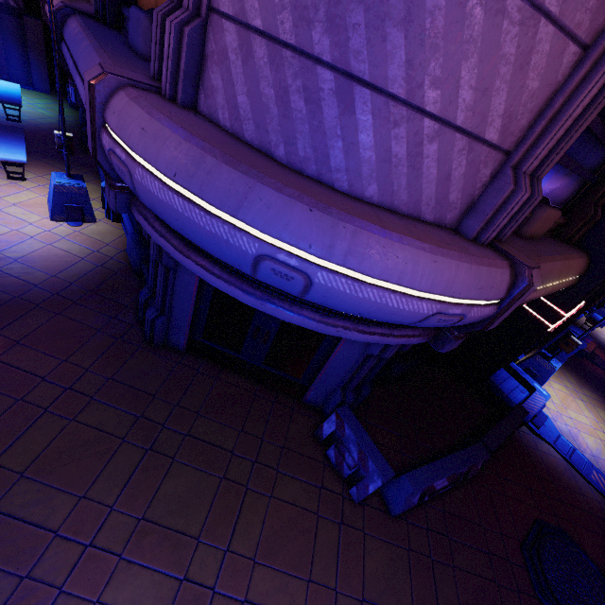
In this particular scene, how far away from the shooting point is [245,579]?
4.30 meters

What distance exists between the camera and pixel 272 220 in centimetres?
295

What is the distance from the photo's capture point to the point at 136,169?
3359mm

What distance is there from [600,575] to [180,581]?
824 centimetres

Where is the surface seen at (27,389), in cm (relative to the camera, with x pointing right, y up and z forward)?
(-460, -146, 507)

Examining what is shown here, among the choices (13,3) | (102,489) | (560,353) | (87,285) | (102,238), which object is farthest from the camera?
(13,3)

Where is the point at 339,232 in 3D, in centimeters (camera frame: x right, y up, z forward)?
(37, 69, 297)

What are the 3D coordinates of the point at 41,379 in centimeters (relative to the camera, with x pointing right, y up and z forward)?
(-454, -134, 526)

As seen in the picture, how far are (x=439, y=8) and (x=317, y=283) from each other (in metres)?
2.55

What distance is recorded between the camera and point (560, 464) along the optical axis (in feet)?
27.4

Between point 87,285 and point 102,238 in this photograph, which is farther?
point 102,238

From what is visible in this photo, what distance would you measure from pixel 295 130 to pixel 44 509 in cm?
583

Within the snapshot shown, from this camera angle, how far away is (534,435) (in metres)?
8.89

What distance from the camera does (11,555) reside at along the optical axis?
3695 millimetres

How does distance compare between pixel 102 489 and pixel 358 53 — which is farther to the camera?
pixel 102 489

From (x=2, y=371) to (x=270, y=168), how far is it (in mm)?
5748

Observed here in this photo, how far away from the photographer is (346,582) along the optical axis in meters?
4.68

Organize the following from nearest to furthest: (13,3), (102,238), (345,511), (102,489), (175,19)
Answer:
1. (175,19)
2. (102,489)
3. (345,511)
4. (102,238)
5. (13,3)

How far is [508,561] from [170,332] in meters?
8.07

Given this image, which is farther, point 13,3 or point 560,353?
point 13,3

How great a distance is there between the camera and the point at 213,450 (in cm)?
541

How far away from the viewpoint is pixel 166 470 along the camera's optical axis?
4.93 metres

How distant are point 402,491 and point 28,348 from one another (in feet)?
24.0
